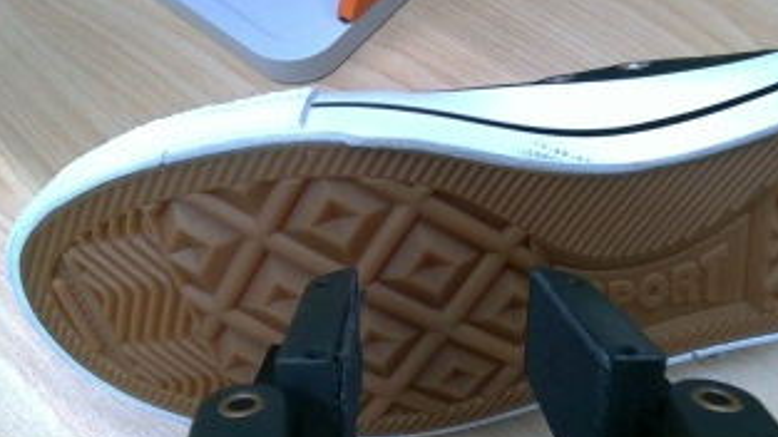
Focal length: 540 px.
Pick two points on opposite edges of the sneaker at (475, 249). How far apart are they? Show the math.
Actual span: about 8.4 cm
Edge pixels: (461, 90), (491, 419)
Span in pixels = sqrt((491 - 461)^2 + (419 - 90)^2) = 330 px
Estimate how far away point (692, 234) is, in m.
0.12
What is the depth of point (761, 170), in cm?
11.7
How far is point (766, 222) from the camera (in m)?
0.12
